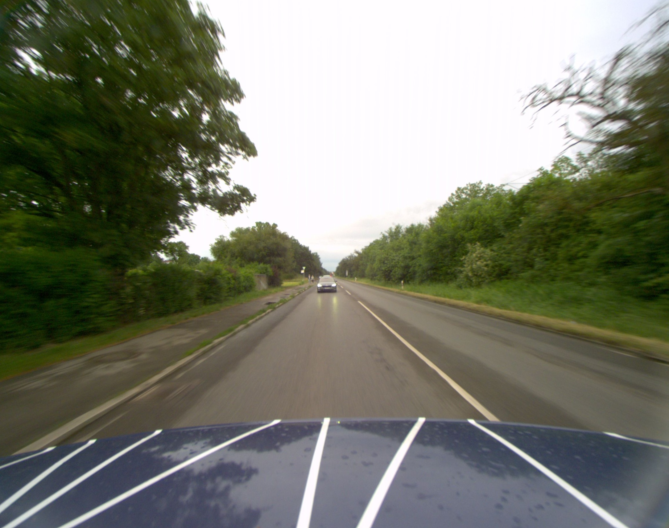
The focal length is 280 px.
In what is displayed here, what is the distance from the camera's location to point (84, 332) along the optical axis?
6.91 metres

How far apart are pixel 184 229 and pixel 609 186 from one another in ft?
64.8

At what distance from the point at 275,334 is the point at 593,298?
1169 centimetres

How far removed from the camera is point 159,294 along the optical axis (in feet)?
33.7

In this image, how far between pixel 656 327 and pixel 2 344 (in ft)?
47.4

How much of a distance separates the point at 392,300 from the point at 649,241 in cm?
1064

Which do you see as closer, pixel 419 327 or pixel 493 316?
pixel 419 327

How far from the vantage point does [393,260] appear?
38.1 metres

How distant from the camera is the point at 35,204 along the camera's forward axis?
35.4 ft

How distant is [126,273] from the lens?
830 centimetres

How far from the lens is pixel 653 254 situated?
30.2 ft

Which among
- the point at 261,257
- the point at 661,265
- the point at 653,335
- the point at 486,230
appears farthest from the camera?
the point at 261,257

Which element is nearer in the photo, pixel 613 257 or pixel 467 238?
pixel 613 257

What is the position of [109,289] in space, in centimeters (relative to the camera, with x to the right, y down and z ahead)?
(-641, 72, 777)

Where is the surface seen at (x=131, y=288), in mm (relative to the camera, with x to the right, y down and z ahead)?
(-6569, 798, 8852)

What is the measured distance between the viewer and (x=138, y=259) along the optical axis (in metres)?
9.13

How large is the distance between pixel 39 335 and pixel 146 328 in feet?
8.89

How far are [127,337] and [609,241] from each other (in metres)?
17.7

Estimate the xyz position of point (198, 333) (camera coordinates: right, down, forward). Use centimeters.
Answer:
(-402, 205, 807)

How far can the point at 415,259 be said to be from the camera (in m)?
33.7

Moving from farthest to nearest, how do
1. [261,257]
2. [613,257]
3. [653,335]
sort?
[261,257] → [613,257] → [653,335]

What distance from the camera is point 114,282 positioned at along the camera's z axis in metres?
7.84

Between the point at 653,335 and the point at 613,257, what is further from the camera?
the point at 613,257
